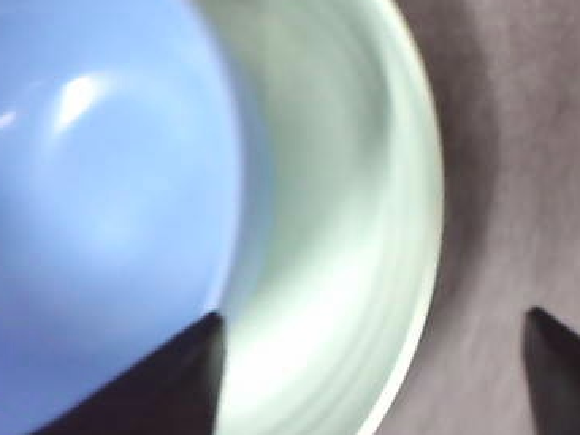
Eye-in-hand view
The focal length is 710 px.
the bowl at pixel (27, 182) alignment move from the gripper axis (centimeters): left 11.7; down 2.2
